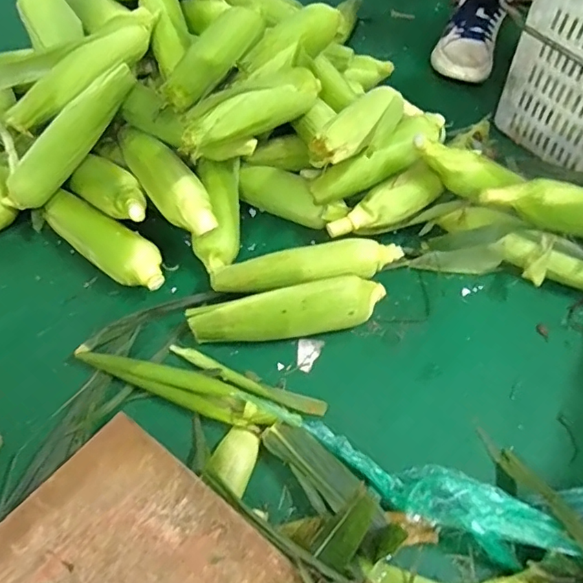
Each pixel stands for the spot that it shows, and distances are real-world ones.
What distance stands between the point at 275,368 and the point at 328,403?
0.230 ft

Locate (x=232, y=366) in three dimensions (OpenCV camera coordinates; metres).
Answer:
(-0.067, 0.085, 0.593)

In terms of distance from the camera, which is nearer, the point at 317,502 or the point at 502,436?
the point at 317,502

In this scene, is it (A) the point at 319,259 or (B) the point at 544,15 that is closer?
(A) the point at 319,259

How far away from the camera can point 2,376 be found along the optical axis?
0.561 meters

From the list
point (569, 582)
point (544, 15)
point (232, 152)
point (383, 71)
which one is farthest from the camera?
point (383, 71)

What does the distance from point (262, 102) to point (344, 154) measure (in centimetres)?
11.1

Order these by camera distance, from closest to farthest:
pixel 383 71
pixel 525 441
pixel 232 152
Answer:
1. pixel 525 441
2. pixel 232 152
3. pixel 383 71

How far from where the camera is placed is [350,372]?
60.3 cm

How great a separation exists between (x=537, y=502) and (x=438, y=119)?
480 millimetres

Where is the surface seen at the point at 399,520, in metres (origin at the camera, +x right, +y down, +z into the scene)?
(0.098, 0.208, 0.492)

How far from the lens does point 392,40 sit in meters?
1.045

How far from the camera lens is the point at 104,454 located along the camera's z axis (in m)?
0.484

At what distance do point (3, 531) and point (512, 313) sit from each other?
1.935ft

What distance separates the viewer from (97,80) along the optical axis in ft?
2.053

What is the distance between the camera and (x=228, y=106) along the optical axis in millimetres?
572

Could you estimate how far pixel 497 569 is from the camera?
485mm

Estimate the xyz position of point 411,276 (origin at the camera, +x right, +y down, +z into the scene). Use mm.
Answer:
(156, -21, 688)

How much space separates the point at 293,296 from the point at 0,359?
0.335 meters

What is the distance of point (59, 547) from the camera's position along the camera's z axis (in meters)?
0.443

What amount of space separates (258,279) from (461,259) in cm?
27.7

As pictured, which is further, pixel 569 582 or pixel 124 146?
pixel 124 146

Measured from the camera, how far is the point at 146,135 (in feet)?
2.114
